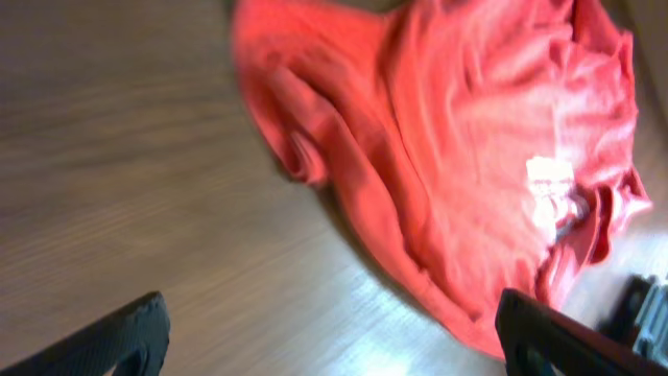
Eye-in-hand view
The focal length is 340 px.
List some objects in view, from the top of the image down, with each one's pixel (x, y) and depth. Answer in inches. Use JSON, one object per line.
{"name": "red cloth", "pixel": [424, 119], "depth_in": 10.6}
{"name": "black plastic object", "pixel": [640, 321], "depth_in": 14.2}

